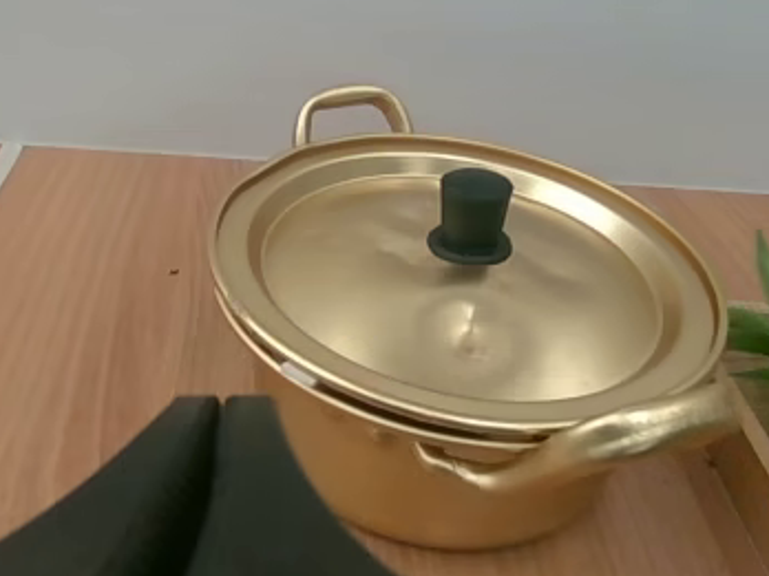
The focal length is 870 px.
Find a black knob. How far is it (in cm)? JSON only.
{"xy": [473, 215], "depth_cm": 27.4}
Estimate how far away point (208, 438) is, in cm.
11.0
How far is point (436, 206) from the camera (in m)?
0.318
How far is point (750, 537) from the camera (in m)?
0.288
